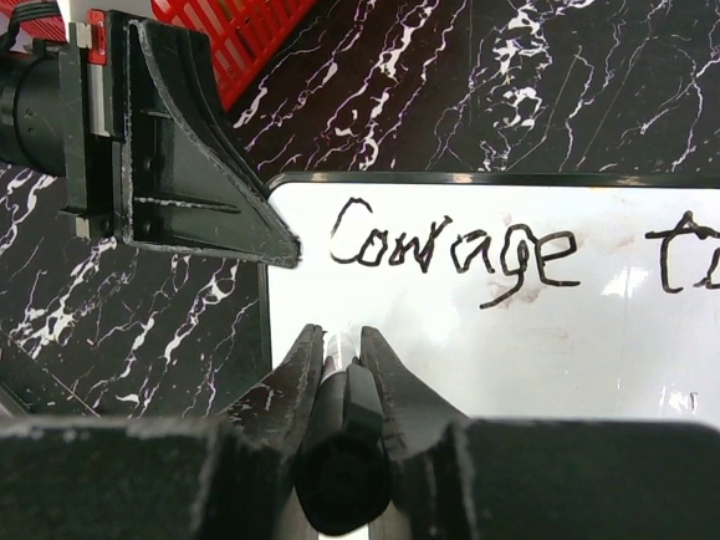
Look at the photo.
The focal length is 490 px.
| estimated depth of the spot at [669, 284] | 18 cm |
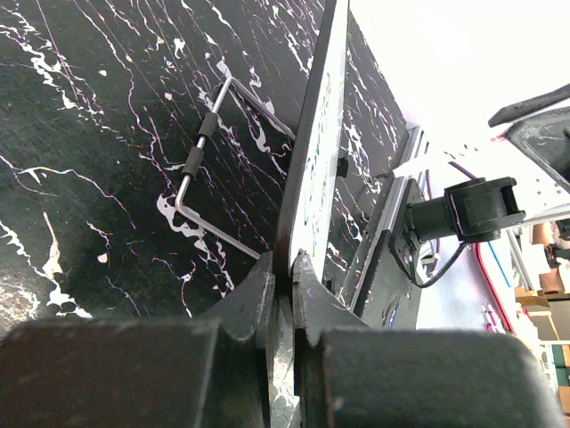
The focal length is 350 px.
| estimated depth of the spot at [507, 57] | 62 cm |
